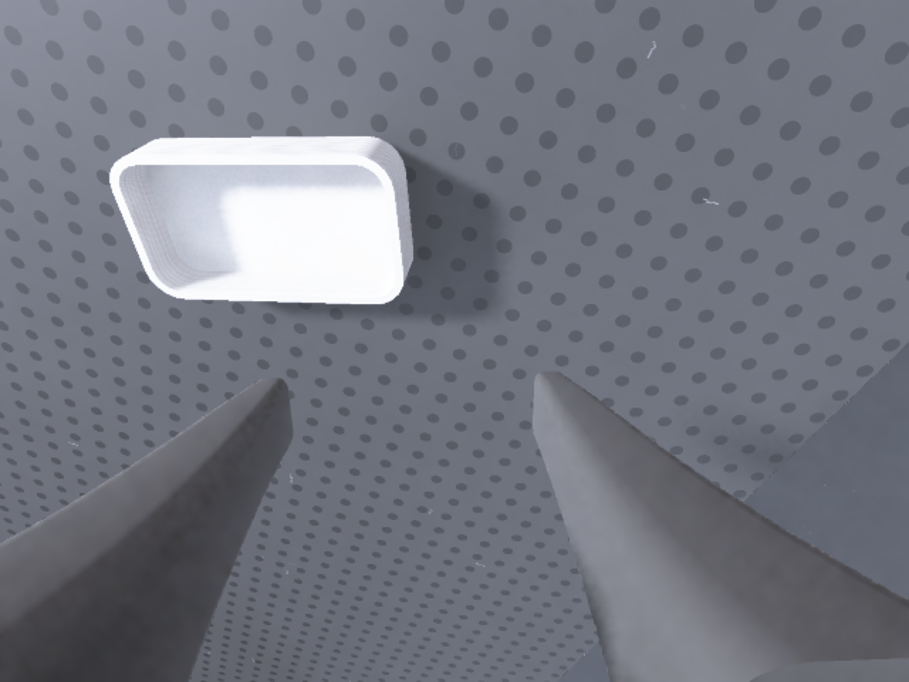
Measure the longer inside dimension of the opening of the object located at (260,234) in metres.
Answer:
0.074
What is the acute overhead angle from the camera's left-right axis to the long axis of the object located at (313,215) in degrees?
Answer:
3
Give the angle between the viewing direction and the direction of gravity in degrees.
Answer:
37
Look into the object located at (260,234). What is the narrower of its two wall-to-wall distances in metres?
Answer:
0.039
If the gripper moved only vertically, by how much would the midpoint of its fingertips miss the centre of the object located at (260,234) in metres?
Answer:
0.053
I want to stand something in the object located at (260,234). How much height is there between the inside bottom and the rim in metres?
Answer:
0.013
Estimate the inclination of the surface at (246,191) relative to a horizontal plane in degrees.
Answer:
0
